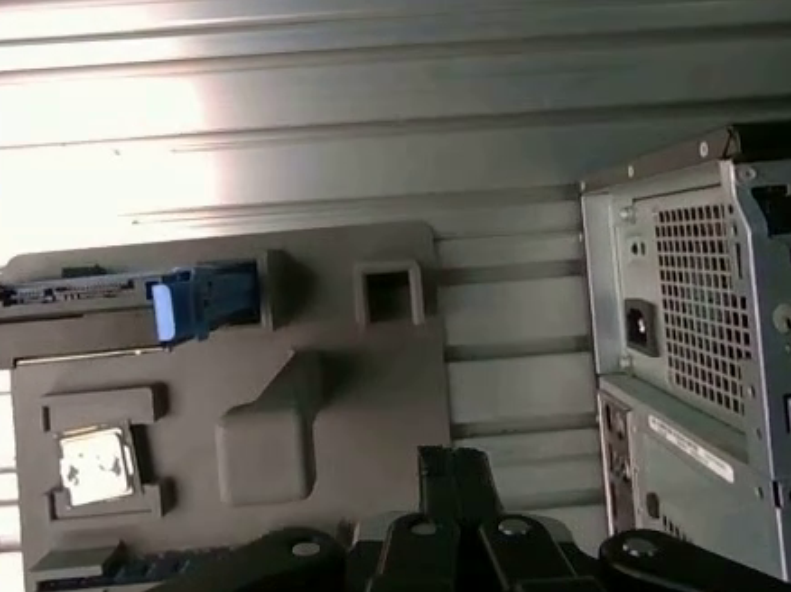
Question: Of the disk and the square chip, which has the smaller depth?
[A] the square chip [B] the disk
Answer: [B] the disk

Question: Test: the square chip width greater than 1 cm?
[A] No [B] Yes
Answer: [B] Yes

